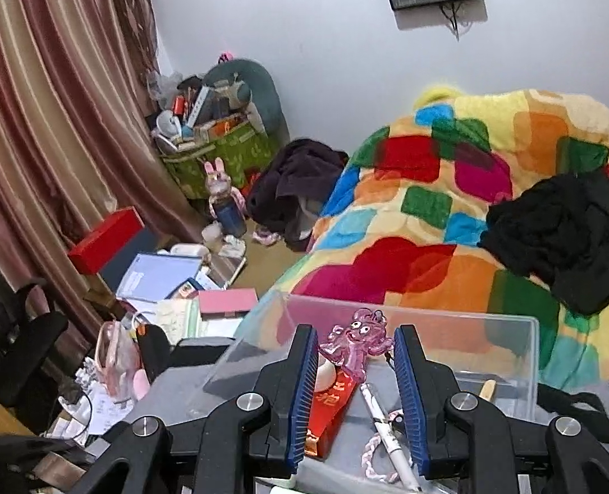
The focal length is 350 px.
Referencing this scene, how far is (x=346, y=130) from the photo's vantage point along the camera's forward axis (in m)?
1.799

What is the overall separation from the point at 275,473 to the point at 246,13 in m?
2.038

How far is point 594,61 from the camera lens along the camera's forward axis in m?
0.943

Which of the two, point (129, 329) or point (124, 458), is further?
point (129, 329)

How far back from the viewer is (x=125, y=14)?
5.125ft

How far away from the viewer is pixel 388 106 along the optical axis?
160.3 centimetres

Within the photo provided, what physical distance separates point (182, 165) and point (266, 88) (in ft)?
2.080

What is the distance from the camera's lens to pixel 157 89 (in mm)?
1863

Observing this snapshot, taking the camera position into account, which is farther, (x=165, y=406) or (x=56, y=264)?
(x=56, y=264)

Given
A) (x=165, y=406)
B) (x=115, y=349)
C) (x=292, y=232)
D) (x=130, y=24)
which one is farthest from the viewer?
(x=130, y=24)

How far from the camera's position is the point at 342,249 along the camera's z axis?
0.630 m

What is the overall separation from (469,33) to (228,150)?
4.192 feet

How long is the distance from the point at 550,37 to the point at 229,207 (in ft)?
4.938

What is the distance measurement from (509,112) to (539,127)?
7.8 cm

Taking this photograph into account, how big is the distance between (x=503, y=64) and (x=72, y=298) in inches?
92.62

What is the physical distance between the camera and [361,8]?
133.3 centimetres

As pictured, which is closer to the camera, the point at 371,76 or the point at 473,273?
the point at 473,273

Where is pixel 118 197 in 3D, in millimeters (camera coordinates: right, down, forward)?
(-1031, -271, 1704)

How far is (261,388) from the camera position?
0.088 metres

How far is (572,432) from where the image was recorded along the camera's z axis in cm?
5.2

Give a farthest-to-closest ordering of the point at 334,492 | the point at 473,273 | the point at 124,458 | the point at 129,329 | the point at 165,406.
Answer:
1. the point at 129,329
2. the point at 473,273
3. the point at 165,406
4. the point at 334,492
5. the point at 124,458

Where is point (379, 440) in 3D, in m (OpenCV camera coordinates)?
(0.058, 0.162, 0.253)

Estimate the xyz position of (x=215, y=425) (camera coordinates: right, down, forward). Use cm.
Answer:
(-2.2, 4.1, 7.1)
